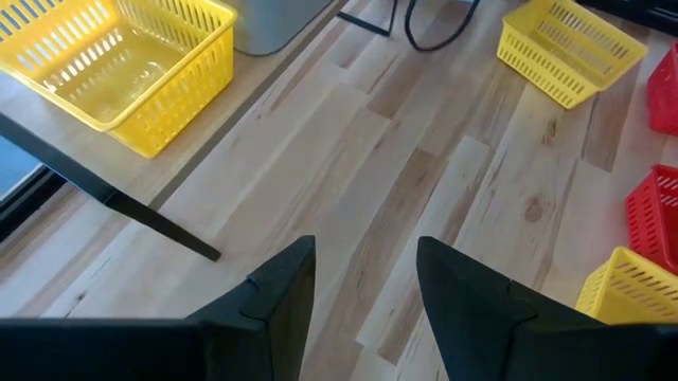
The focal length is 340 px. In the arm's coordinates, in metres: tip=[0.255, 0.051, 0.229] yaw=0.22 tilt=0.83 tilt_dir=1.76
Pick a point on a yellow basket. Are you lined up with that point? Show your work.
Yellow basket: at (125, 59)
Where the gripper would land, going straight down: (345, 332)
Error right in the image ≈ -0.179 m
Error up in the image ≈ 0.185 m
Image right, in the arm's axes = (cos(yaw), sin(yaw)) = (cos(0.22), sin(0.22)) = (0.976, 0.218)
Image up, in the arm's axes = (-sin(yaw), cos(yaw)) = (-0.218, 0.976)
Move = error right × image right + error up × image up = -0.179 × (0.976, 0.218) + 0.185 × (-0.218, 0.976) = (-0.215, 0.142) m
Goal = tip + move = (0.255, 0.051) + (-0.215, 0.142) = (0.040, 0.193) m
Distance to move = √((-0.215)² + 0.142²) = 0.258 m
Lined up (within 0.02 m)? 0.258 ≥ 0.02, so no
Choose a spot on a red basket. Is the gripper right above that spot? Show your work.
Red basket: at (653, 199)
Where the gripper would land, going straight down: (345, 332)
Error right in the image ≈ 0.311 m
Error up in the image ≈ 0.118 m
Image right, in the arm's axes = (cos(yaw), sin(yaw)) = (cos(0.22), sin(0.22)) = (0.976, 0.218)
Image up, in the arm's axes = (-sin(yaw), cos(yaw)) = (-0.218, 0.976)
Move = error right × image right + error up × image up = 0.311 × (0.976, 0.218) + 0.118 × (-0.218, 0.976) = (0.278, 0.183) m
Goal = tip + move = (0.255, 0.051) + (0.278, 0.183) = (0.533, 0.234) m
Distance to move = √(0.278² + 0.183²) = 0.333 m
Lined up (within 0.02 m)? 0.333 ≥ 0.02, so no
